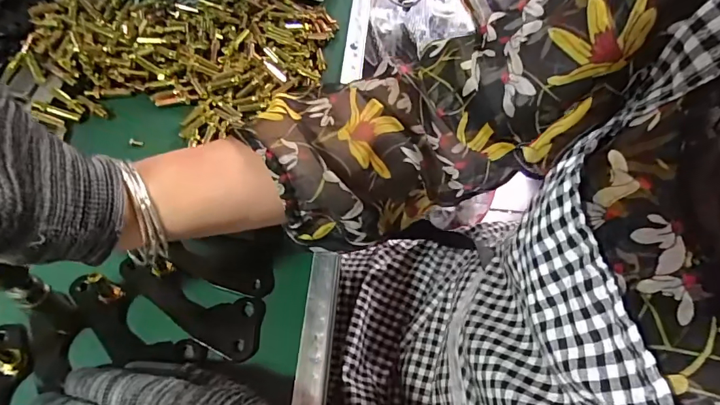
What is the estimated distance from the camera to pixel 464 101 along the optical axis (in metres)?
0.26

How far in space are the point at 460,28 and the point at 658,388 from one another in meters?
0.79

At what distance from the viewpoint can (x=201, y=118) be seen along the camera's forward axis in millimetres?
395

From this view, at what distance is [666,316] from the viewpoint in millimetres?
170

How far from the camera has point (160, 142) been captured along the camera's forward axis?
38.9 centimetres

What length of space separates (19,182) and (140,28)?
0.32 m

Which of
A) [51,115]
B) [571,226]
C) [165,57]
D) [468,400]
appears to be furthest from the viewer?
[165,57]

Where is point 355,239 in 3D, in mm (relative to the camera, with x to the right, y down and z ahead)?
(-3, 24, 291)

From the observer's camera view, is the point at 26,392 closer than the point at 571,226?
No

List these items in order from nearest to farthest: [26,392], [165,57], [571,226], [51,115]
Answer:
[571,226]
[26,392]
[51,115]
[165,57]

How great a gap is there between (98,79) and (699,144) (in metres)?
0.45

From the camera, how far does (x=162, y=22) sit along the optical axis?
17.99 inches

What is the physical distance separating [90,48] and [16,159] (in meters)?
0.29

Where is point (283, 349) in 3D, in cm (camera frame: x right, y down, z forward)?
(-5.0, 9.7, 29.4)

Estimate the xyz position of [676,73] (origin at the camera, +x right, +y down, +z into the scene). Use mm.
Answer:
(131, -53, 184)

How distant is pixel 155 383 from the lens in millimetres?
221

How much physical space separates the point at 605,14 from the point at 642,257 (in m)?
0.11

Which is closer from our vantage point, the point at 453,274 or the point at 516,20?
the point at 516,20

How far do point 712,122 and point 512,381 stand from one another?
0.17 m

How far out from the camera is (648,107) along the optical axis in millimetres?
190

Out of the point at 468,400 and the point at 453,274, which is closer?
the point at 468,400

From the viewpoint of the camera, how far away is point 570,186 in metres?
0.20

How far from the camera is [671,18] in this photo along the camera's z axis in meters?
0.18
